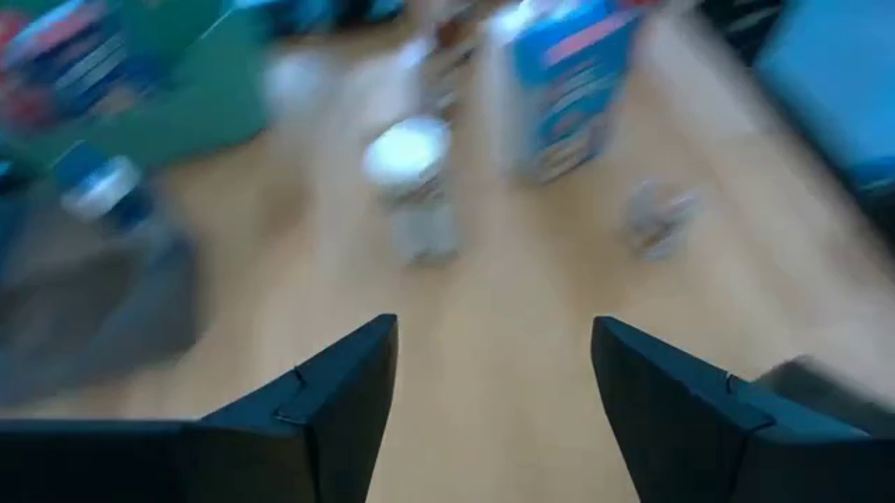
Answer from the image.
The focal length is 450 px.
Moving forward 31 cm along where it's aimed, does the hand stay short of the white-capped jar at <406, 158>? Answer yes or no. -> No.
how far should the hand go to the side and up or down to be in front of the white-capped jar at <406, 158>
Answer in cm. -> Adjust 3.9 cm to the left and 1.6 cm up.
